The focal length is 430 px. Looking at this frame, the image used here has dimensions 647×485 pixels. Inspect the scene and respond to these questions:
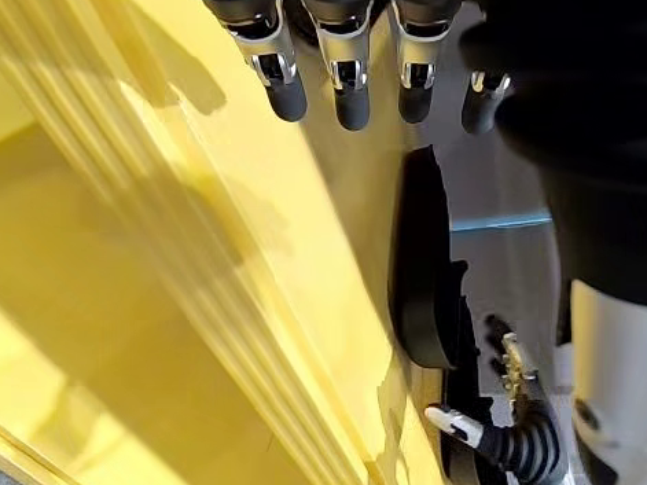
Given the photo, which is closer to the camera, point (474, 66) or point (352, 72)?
point (474, 66)

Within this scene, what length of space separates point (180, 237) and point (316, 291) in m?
0.097

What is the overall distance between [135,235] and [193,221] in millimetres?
29

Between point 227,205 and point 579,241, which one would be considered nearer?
point 579,241

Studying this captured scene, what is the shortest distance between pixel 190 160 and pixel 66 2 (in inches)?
2.34

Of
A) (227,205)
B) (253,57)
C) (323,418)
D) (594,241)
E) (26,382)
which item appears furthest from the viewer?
(26,382)

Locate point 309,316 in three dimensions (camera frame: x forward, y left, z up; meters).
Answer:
(0.248, 0.007, -0.042)

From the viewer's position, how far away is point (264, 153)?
0.221 meters

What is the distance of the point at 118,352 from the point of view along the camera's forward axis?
54.3 cm

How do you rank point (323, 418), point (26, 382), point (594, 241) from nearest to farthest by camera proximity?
point (594, 241) → point (323, 418) → point (26, 382)

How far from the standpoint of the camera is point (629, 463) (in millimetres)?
72

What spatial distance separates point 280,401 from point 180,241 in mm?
126

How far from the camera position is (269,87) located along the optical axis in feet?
0.500

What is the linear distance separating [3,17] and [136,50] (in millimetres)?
38

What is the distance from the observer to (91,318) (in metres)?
0.515

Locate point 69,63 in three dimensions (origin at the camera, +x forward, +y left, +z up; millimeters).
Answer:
(149, 81, 58)

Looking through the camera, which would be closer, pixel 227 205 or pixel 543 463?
pixel 227 205

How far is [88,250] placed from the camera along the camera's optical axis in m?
0.519

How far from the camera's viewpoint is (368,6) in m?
0.138

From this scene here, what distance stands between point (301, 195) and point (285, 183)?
2.2 centimetres

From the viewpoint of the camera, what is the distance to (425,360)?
1.465 feet

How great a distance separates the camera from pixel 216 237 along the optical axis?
191mm

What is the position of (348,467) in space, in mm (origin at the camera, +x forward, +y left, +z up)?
(309, -18, -160)
